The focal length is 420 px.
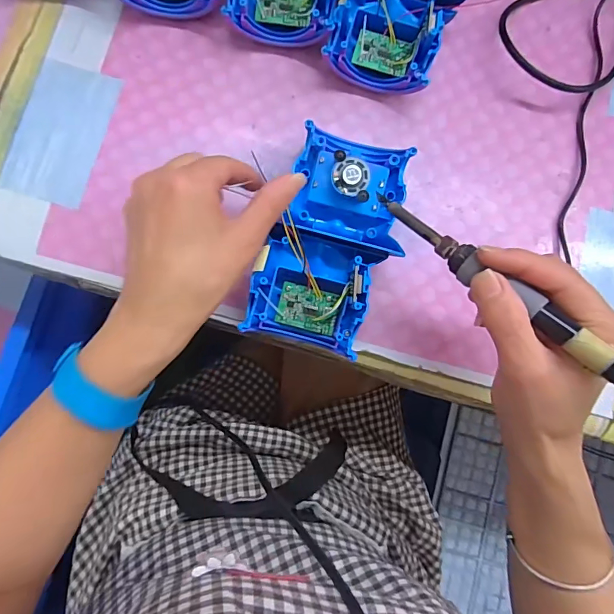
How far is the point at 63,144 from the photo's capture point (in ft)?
1.005

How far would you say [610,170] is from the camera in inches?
13.62

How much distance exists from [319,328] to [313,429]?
21.0cm

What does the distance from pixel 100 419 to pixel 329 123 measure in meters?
0.266

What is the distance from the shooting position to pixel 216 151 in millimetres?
317

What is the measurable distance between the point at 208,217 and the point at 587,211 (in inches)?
12.22

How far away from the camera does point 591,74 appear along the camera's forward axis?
34.5cm

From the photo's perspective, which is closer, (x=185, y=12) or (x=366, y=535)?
(x=185, y=12)

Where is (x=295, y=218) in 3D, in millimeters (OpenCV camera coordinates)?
(-9, -66, 298)

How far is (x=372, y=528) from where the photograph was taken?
0.400 m

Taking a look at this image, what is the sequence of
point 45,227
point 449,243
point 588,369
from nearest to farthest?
1. point 588,369
2. point 449,243
3. point 45,227

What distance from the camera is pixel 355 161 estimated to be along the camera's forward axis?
0.285 m

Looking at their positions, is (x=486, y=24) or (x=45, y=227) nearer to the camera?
(x=45, y=227)

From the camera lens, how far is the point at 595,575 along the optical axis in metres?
0.274

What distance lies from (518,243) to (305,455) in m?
0.289

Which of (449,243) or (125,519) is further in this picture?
(125,519)

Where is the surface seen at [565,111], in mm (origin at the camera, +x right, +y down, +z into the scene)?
(217, -165, 344)

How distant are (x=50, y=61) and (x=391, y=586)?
1.444ft

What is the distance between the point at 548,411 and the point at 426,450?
2.093 feet

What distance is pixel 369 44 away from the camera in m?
0.313

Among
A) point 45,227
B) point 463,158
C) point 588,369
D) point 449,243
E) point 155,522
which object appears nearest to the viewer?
point 588,369

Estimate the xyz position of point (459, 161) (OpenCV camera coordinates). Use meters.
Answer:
(0.125, -0.120, 0.336)

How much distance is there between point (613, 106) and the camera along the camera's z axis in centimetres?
35.1
